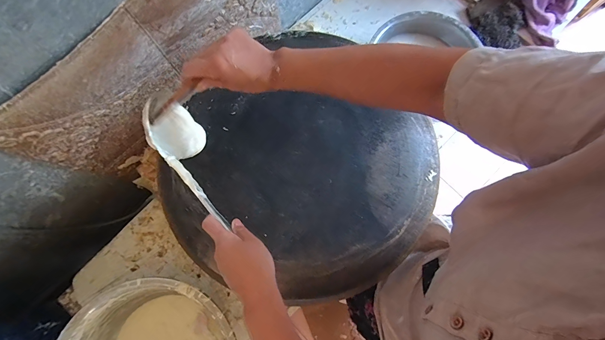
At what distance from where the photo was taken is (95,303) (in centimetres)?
64.8

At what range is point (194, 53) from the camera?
695mm

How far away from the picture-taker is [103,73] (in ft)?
1.790

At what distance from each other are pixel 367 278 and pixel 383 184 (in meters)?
0.178

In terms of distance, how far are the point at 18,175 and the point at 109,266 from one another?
322 mm

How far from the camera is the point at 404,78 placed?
0.335m

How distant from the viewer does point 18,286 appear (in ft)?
2.947

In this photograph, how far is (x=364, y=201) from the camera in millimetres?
540

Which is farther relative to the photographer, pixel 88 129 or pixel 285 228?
pixel 88 129

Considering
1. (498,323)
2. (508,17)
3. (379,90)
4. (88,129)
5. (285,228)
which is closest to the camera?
(498,323)

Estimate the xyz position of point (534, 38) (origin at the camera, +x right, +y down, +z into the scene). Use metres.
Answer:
(0.715, -0.404, 0.879)

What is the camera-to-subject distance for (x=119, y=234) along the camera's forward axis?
2.670ft

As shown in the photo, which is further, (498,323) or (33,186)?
(33,186)

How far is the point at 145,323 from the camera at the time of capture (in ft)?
2.503

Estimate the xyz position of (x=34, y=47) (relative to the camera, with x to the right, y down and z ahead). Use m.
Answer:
(-0.417, -0.192, 0.446)

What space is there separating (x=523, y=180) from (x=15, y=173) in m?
0.864

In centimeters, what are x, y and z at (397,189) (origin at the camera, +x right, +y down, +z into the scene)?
(18.3, 3.7, 54.7)

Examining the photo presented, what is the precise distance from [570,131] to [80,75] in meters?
0.683

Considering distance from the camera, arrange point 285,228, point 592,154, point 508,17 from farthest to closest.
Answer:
point 508,17 → point 285,228 → point 592,154

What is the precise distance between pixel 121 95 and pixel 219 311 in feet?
1.731

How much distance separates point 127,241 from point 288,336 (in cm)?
67.4

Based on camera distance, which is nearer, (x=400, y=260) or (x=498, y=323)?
(x=498, y=323)

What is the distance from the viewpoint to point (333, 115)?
1.864 ft
